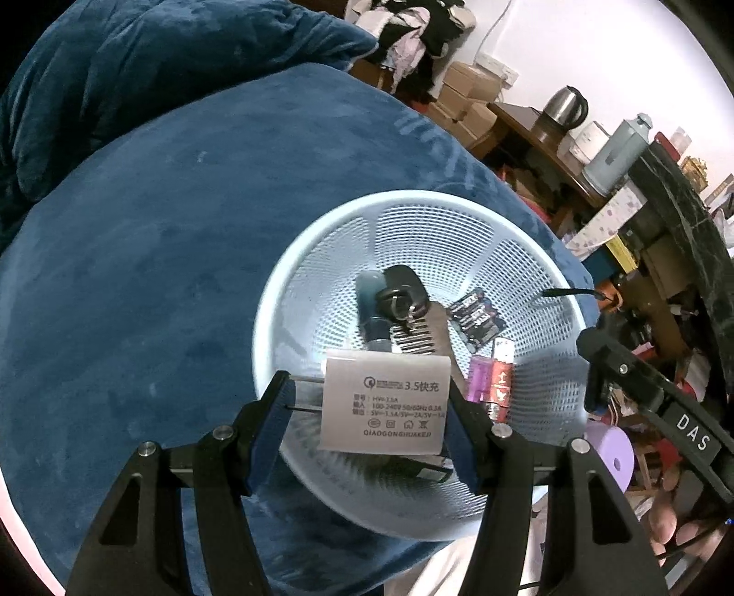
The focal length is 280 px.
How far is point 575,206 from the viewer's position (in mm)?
734

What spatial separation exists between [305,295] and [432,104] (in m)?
1.550

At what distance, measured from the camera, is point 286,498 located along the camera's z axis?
176mm

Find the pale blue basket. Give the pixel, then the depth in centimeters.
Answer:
(321, 257), 20.4 centimeters

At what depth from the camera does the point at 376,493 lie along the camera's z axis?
5.95 inches

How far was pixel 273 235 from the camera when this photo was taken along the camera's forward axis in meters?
0.274

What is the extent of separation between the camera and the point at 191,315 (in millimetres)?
227

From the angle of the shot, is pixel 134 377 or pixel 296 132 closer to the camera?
pixel 134 377

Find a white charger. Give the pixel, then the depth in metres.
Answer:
(384, 407), 0.092 metres

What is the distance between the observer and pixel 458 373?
230mm

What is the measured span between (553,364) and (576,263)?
9.00 inches

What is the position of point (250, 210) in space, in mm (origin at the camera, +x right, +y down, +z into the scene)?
(-129, -107, 286)

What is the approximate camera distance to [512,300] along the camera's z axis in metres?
0.252

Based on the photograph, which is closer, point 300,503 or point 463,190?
point 300,503

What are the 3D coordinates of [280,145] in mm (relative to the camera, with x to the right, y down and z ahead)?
(-123, -232, 347)

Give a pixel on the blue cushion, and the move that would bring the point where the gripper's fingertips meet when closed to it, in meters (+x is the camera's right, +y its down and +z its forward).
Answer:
[161, 275], offset (-0.214, -0.067, 0.109)

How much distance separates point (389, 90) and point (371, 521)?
169.4 centimetres

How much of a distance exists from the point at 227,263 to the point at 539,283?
11.72 inches

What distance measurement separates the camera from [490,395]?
22.4 cm

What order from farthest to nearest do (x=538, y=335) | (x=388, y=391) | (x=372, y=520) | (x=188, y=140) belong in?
(x=188, y=140), (x=538, y=335), (x=372, y=520), (x=388, y=391)
